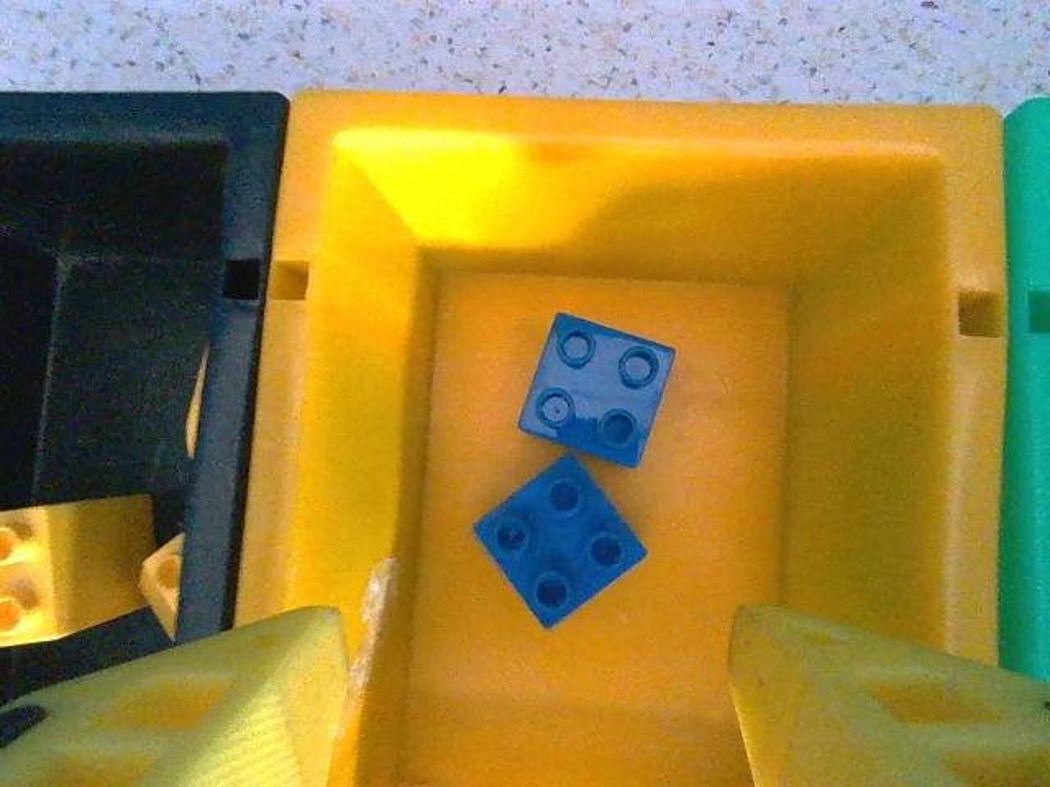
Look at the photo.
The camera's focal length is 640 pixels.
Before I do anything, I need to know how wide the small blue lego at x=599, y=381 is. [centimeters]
About 3.1 cm

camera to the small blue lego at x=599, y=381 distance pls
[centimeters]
About 15.9 cm

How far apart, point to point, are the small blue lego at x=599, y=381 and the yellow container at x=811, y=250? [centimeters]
About 5.6 cm

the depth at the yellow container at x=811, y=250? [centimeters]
About 14.0 cm

